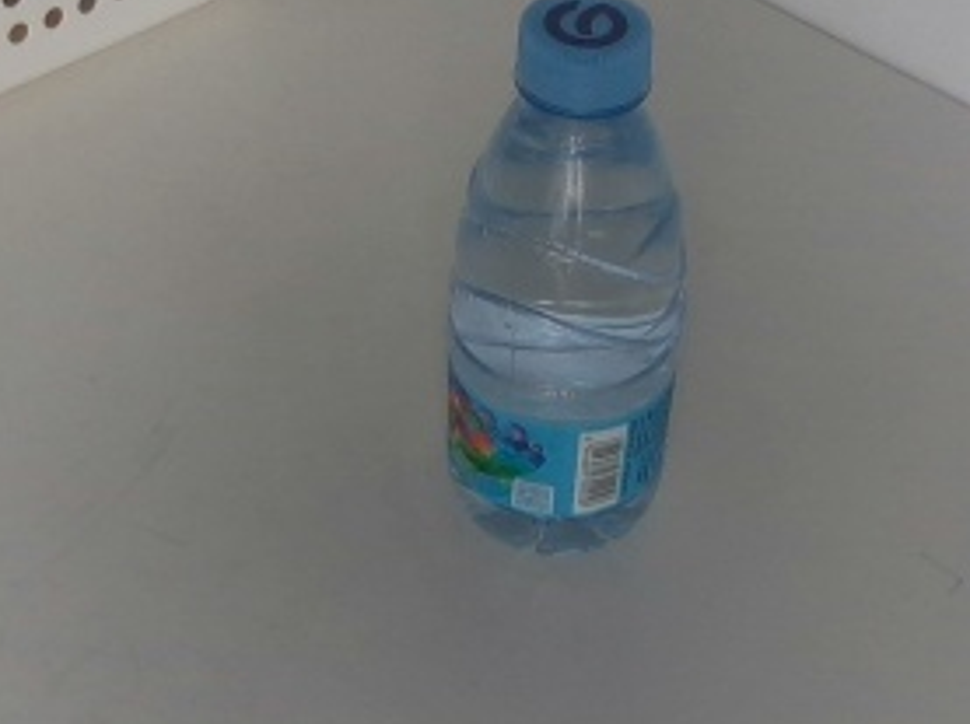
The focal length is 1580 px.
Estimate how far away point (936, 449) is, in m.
0.521
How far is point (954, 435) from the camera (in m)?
0.526
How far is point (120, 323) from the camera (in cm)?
54.3
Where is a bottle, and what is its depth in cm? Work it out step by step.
Location: (569, 316)
Endpoints: (457, 266), (684, 276)
Apparent size = sqrt((684 - 457)^2 + (276 - 266)^2) = 227 px
Physical size: about 5.9 cm
Depth = focal length * physical size / apparent size = 1580 * 5.9 / 227 = 41.1 cm
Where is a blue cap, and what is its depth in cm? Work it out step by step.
Location: (583, 26)
Endpoints: (520, 54), (649, 54)
Apparent size = 649 - 520 = 129 px
Physical size: about 3.0 cm
Depth = focal length * physical size / apparent size = 1580 * 3.0 / 129 = 36.7 cm
